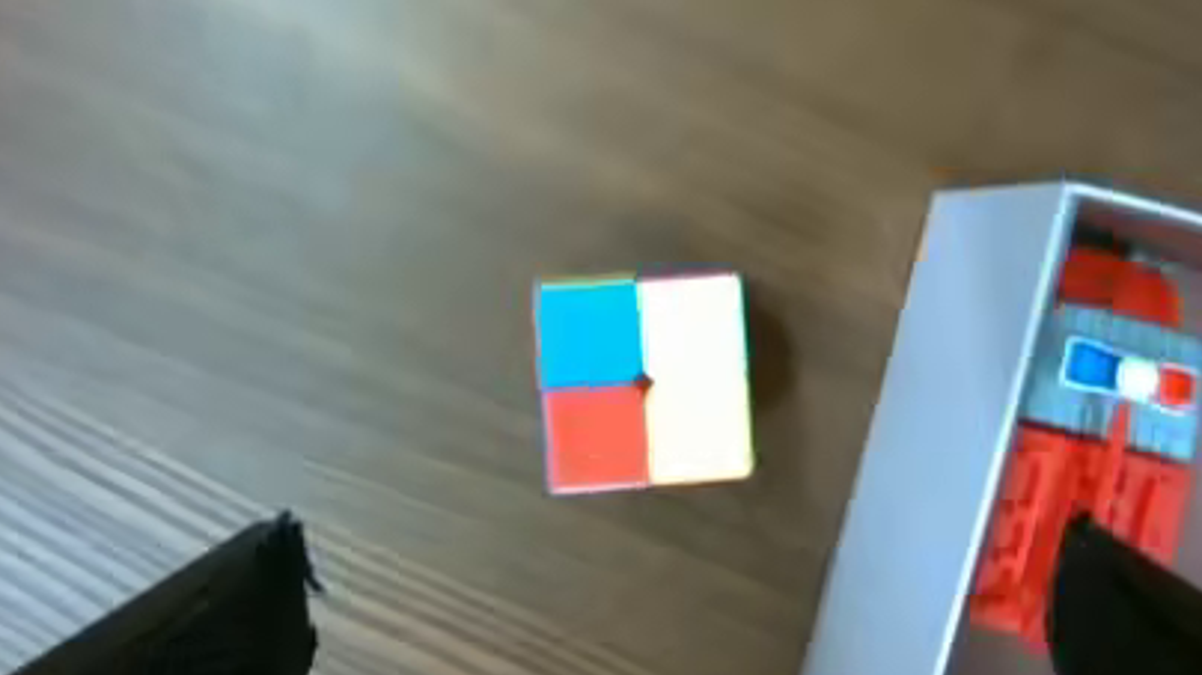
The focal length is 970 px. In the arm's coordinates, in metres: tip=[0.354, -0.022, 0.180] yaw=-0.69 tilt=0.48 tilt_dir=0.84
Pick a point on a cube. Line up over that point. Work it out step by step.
Cube: at (641, 334)
Where the gripper would land: (669, 374)
Gap right in the image ≈ -0.008 m
Gap up in the image ≈ 0.009 m
Image right, in the arm's axes = (cos(yaw), sin(yaw)) = (cos(-0.69), sin(-0.69)) = (0.771, -0.637)
Image up, in the arm's axes = (-sin(yaw), cos(yaw)) = (0.637, 0.771)
Move = gap right × image right + gap up × image up = -0.008 × (0.771, -0.637) + 0.009 × (0.637, 0.771) = (0.000, 0.012) m
New position = tip + move = (0.354, -0.022) + (0.000, 0.012) = (0.354, -0.010) m
Length of the move = √(0.000² + 0.012²) = 0.012 m
Lined up before the move (within 0.02 m)? 0.012 < 0.02, so yes
